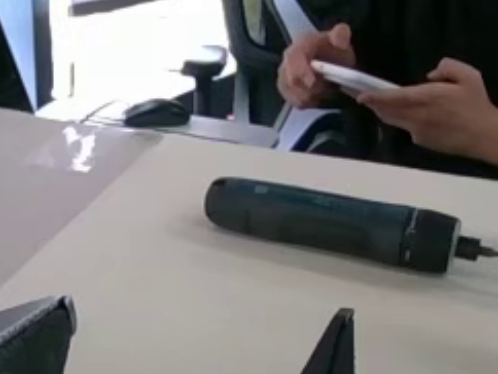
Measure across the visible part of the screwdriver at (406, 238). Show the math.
True size: about 3.7 cm
Endpoints: (401, 265), (412, 209)
Size in the image = sqrt((412 - 401)^2 + (265 - 209)^2) = 57 px
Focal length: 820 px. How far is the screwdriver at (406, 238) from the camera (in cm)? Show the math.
Distance from the camera = focal length * true size / size in the image = 820 * 3.7 / 57 = 53.2 cm
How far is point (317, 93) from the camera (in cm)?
88.7
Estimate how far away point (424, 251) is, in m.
0.519
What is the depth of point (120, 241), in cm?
53.6
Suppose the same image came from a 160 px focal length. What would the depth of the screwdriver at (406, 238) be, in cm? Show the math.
Distance from the camera = focal length * true size / size in the image = 160 * 3.7 / 57 = 10.4 cm
